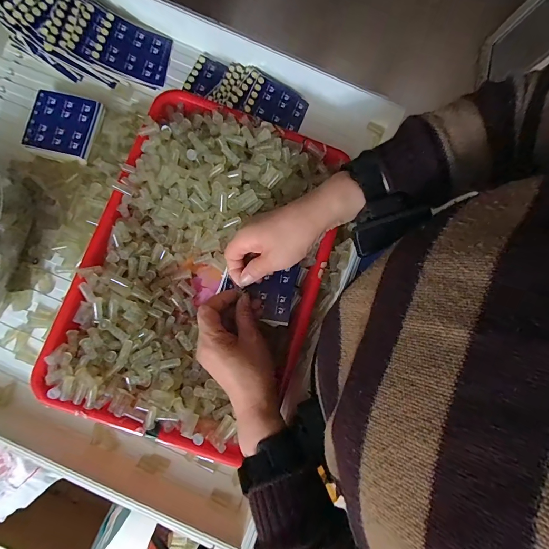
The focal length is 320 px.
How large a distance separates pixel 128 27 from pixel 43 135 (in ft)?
0.628

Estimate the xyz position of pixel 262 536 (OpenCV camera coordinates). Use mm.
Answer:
(-10, 215, 265)

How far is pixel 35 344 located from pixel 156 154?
0.908 ft

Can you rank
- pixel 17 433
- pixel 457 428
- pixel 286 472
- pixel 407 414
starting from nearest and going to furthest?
1. pixel 457 428
2. pixel 407 414
3. pixel 286 472
4. pixel 17 433

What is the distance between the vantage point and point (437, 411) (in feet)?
0.545

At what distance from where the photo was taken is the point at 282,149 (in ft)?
1.276

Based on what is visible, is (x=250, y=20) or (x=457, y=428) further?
(x=250, y=20)

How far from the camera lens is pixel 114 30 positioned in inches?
17.25

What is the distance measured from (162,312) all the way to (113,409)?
112 millimetres

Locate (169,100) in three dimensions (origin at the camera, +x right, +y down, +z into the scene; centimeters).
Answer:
(-13.0, -21.6, 40.1)

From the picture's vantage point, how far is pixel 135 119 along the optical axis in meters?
0.422

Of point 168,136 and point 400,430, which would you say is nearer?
point 400,430

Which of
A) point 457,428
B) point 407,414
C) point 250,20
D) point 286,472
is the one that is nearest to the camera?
point 457,428

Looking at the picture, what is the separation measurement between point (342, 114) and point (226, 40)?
7.47 inches

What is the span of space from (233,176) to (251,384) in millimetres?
237

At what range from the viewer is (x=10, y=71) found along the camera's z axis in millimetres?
448

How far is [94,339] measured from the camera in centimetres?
35.3

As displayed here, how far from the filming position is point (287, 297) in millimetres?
390

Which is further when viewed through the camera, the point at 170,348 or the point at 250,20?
the point at 250,20

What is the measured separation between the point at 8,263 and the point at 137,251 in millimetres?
155

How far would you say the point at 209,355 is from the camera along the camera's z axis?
0.318 metres

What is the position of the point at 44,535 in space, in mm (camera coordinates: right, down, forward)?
(-642, 729, 903)

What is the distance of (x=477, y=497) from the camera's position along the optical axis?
0.141 m
